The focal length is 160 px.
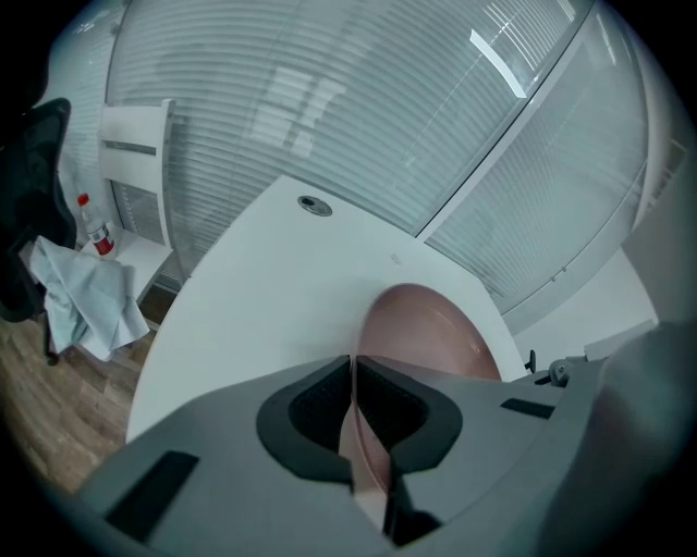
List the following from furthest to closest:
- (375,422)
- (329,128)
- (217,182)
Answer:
(217,182), (329,128), (375,422)

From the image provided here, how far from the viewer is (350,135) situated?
0.921 ft

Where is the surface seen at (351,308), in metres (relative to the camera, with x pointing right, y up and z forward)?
(0.002, -0.033, 0.176)

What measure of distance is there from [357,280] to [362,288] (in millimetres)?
13

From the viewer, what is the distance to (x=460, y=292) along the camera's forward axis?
0.367 meters

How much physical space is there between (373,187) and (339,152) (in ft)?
0.370

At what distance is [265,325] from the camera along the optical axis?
4.73 inches

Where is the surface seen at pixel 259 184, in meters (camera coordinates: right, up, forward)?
(-0.220, 0.230, 0.343)

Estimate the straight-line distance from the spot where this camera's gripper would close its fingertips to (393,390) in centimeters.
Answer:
4.2

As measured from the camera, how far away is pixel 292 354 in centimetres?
11.8

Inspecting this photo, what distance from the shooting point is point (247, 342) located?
0.106 meters

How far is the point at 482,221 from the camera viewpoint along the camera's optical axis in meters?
0.417

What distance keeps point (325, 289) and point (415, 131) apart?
14.95 inches

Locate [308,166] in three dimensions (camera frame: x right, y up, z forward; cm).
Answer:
(-9.2, 25.2, 32.6)

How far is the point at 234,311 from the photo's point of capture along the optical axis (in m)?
0.113

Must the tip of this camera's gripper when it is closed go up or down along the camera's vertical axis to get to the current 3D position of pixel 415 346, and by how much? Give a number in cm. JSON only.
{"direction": "down", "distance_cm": 2.7}

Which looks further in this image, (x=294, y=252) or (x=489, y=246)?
(x=489, y=246)

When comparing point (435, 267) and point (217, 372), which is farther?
point (435, 267)

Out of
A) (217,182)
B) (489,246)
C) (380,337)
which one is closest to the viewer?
(380,337)

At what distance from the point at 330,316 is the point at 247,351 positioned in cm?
8.0

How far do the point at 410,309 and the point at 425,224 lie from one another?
0.337 meters

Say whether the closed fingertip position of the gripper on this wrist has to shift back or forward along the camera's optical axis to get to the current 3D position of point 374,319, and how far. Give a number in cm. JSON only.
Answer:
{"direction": "forward", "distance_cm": 5.3}

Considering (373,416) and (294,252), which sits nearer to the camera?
(373,416)

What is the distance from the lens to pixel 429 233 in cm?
44.4

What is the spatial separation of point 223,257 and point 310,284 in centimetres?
9.1

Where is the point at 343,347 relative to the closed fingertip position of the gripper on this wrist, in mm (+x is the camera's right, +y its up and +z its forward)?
(-13, -11, 34)

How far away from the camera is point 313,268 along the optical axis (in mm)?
185
